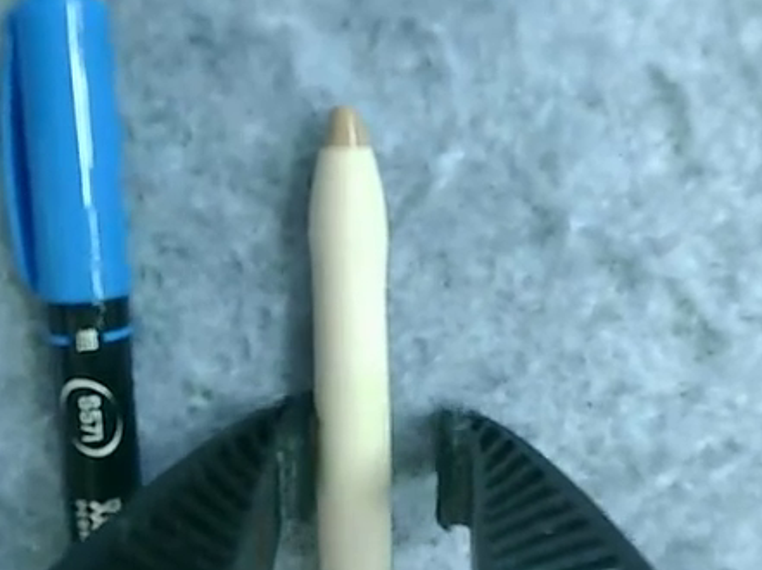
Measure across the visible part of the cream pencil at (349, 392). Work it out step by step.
Real span ~ 1.2 cm
Opposite edges: (313, 393), (389, 392)
Apparent span = sqrt((389 - 313)**2 + (393 - 392)**2) = 76 px
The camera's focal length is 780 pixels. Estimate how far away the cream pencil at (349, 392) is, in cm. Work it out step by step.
Distance from the camera = focal length * real span / apparent span = 780 * 1.2 / 76 = 12.3 cm
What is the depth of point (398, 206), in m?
0.12
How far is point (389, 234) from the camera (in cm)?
12.2
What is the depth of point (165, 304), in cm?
12.1
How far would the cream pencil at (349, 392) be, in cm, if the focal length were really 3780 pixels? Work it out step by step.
Distance from the camera = focal length * real span / apparent span = 3780 * 1.2 / 76 = 59.7 cm
